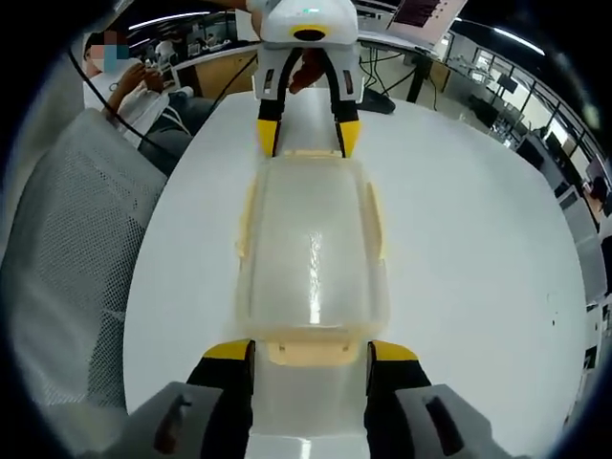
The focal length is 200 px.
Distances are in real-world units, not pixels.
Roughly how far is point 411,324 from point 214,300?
6.21 inches

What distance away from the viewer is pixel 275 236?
0.552ft

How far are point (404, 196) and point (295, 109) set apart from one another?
0.734 feet

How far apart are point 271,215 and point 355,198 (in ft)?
0.270

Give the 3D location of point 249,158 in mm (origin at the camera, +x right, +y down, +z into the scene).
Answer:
(-69, -101, 215)

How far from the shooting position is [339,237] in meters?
0.169

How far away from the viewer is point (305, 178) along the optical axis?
0.199 metres

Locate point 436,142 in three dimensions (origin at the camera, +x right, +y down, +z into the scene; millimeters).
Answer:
(220, -174, 259)

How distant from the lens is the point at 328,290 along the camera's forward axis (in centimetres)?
14.9

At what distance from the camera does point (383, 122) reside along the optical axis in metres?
0.268

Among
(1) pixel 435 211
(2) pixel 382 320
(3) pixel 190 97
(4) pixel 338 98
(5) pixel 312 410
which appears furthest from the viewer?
(3) pixel 190 97

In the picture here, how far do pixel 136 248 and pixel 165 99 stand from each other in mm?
772

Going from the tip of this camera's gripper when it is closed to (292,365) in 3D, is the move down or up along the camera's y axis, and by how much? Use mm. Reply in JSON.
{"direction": "down", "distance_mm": 28}

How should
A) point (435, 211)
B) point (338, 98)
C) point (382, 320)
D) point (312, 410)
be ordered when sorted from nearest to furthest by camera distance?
1. point (312, 410)
2. point (382, 320)
3. point (338, 98)
4. point (435, 211)

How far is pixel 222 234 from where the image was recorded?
0.168 meters

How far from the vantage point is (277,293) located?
0.147 metres

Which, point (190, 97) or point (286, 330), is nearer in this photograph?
point (286, 330)

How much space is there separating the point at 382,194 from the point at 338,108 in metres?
0.101

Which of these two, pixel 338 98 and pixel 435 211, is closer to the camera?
pixel 338 98

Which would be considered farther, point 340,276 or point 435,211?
point 435,211

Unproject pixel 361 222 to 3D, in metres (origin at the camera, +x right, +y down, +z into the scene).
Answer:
(0.049, -0.019, 0.177)

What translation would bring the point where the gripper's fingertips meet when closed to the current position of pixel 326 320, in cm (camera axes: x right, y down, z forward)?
(0.3, 0.0, 1.0)

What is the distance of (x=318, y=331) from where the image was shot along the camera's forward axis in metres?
0.133

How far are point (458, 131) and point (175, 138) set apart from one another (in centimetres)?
81.9

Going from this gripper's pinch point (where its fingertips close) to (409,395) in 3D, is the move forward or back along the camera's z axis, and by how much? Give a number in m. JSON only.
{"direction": "back", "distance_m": 0.075}

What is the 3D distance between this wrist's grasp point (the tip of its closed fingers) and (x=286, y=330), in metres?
0.027

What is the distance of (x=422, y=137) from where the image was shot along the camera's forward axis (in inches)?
10.23
